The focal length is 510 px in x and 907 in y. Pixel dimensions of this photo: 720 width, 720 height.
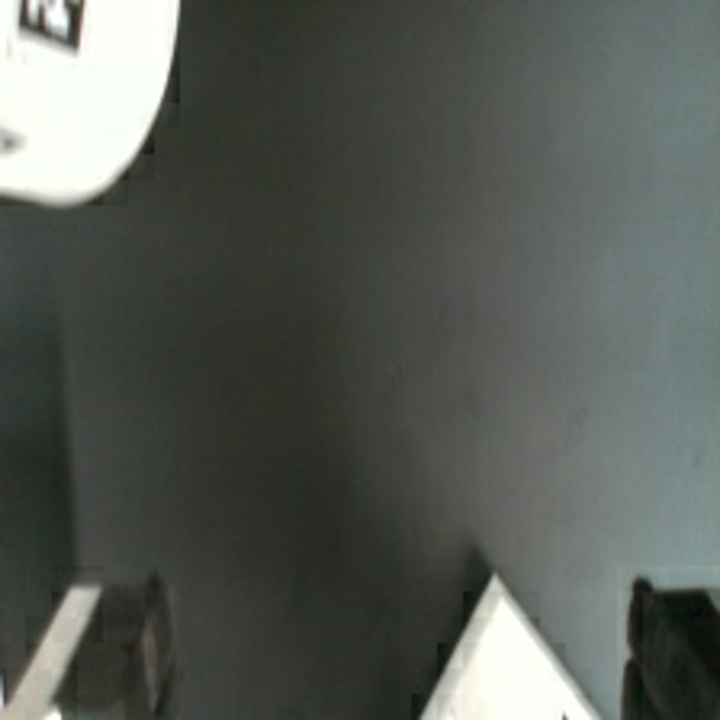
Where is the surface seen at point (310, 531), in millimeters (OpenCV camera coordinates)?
(-21, 37, 190)

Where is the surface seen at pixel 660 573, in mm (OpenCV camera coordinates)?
(112, 47, 193)

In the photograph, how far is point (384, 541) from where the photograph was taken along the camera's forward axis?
0.190 metres

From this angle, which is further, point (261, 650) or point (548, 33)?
point (261, 650)

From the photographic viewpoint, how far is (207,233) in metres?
0.176

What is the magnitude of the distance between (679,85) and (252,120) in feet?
0.470

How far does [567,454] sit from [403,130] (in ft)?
0.293

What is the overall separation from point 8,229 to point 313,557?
0.125m

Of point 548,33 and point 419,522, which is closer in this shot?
point 548,33

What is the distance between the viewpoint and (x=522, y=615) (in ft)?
0.628

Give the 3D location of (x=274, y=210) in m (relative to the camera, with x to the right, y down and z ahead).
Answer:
(-0.031, -0.028, 0.175)

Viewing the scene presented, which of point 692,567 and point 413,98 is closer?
point 413,98

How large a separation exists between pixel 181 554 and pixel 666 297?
0.601 feet

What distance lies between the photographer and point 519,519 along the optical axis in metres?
0.190

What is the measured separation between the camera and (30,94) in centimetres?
16.7

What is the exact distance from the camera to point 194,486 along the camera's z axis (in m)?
0.187

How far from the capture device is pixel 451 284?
17.8 cm

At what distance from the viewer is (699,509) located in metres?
0.190

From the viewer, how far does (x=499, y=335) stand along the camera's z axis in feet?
0.593

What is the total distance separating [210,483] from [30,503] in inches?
2.62

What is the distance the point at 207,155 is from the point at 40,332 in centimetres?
7.0
